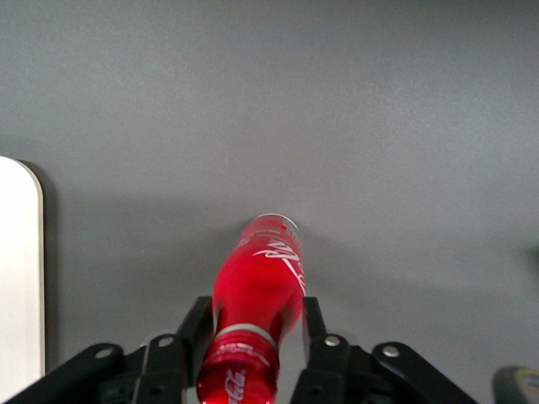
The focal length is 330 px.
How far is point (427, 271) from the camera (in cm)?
29.2
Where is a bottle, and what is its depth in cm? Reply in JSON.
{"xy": [258, 289], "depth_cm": 15.0}
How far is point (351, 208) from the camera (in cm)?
28.5
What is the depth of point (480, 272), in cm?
29.1
